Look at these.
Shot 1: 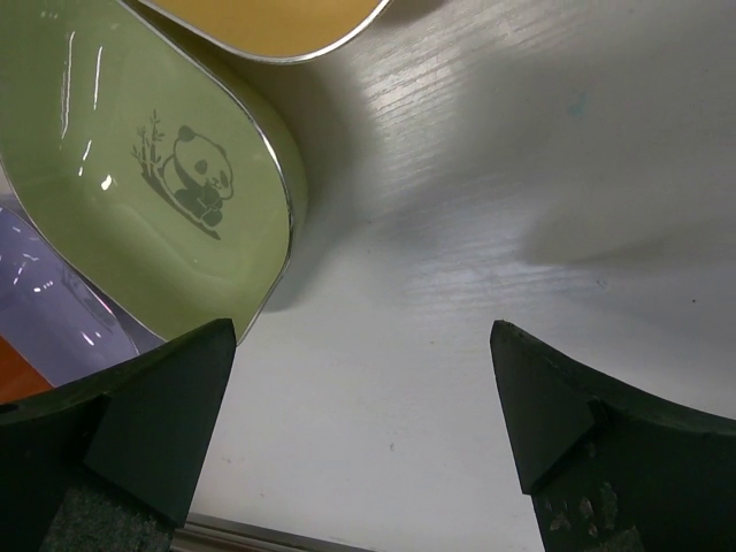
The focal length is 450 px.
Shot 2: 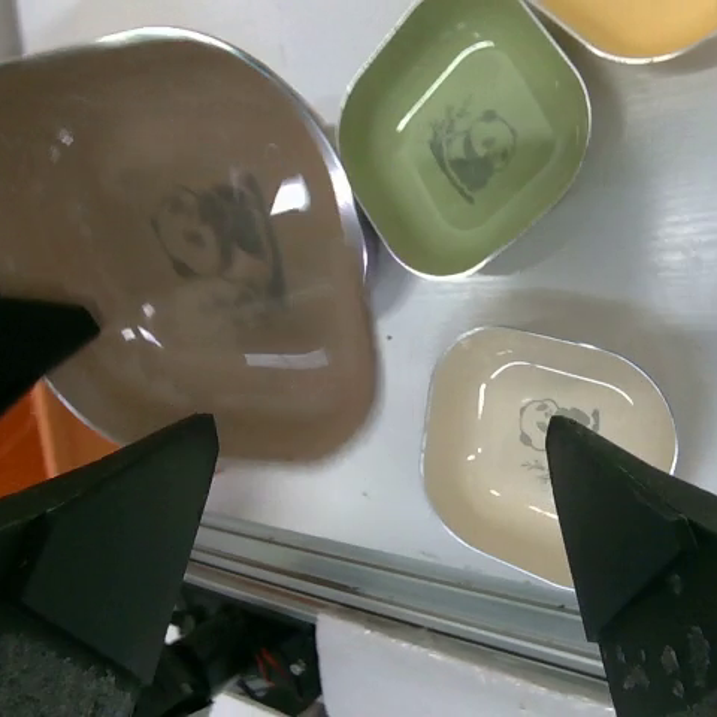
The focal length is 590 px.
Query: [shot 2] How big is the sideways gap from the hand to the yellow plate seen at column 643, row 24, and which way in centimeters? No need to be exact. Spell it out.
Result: twelve centimetres right
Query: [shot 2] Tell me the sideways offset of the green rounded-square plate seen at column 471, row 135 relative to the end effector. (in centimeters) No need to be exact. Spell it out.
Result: five centimetres right
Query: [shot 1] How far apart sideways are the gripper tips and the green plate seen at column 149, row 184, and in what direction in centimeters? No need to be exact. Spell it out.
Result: eleven centimetres left
